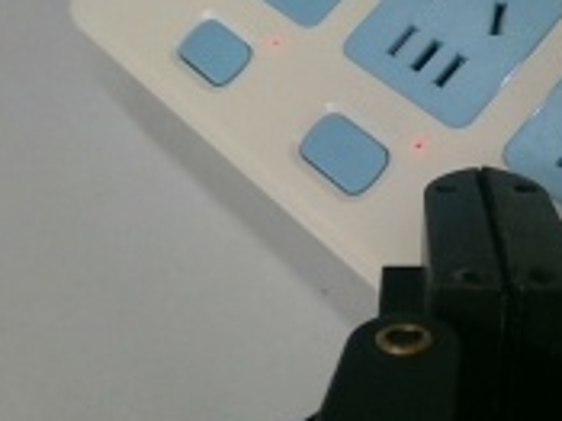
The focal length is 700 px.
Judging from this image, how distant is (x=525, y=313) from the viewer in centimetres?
7.0

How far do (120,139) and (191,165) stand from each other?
0.082 feet

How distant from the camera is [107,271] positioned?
0.18 metres

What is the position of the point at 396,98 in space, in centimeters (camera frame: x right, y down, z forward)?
(2.2, -2.2, 13.2)

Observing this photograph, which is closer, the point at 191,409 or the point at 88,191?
the point at 191,409

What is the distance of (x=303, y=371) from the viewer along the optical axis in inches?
6.00

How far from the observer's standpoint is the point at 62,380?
0.587ft

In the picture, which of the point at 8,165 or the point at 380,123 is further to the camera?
the point at 8,165

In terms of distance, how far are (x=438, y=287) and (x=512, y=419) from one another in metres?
0.02

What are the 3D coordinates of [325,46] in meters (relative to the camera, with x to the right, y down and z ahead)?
(0.010, -0.034, 0.143)

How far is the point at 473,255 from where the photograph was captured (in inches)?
3.02

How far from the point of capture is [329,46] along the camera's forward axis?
0.468 ft

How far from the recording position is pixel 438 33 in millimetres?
133

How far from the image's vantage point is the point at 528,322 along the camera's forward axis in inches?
2.76

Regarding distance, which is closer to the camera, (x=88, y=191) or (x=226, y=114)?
(x=226, y=114)

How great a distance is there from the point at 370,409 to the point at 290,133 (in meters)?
0.09

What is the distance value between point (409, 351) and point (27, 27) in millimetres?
197

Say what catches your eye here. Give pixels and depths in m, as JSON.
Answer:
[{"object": "strip", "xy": [370, 78], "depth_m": 0.136}]
